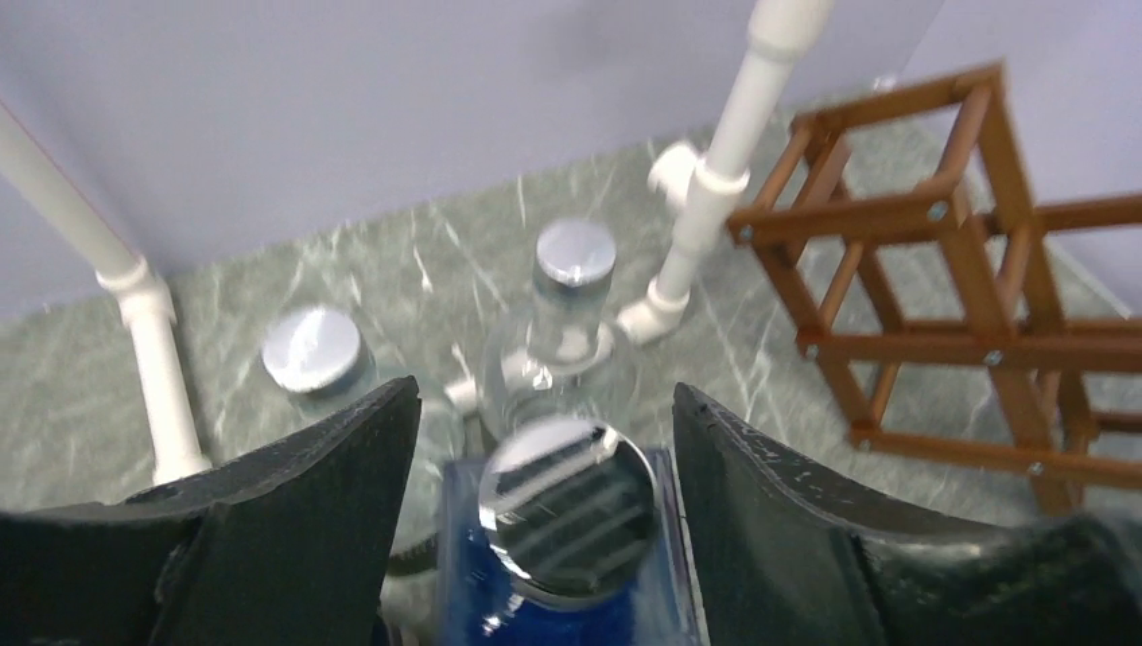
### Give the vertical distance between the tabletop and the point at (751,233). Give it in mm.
Its height is 157 mm.

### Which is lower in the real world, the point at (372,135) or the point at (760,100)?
The point at (372,135) is lower.

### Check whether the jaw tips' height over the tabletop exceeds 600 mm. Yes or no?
no

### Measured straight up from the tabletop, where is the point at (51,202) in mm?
It's 126 mm up.

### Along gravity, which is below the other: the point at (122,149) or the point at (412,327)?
It's the point at (412,327).

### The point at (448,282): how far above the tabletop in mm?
It's 0 mm up.

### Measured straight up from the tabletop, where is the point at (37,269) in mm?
It's 36 mm up.

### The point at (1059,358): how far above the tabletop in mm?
Its height is 175 mm.

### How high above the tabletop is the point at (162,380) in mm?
It's 27 mm up.

